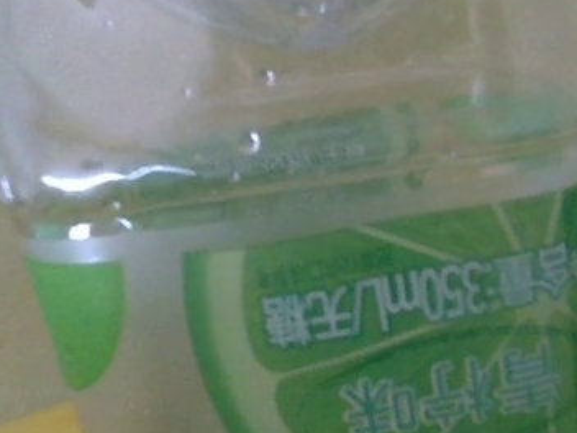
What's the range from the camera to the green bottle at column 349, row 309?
5.4 cm

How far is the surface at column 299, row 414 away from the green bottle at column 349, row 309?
1.0 cm

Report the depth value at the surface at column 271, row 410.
5.7 cm

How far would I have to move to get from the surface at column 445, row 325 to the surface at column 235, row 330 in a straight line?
1.8 cm

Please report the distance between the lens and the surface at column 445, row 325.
5.4 cm

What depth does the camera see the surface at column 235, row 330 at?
5.6 cm

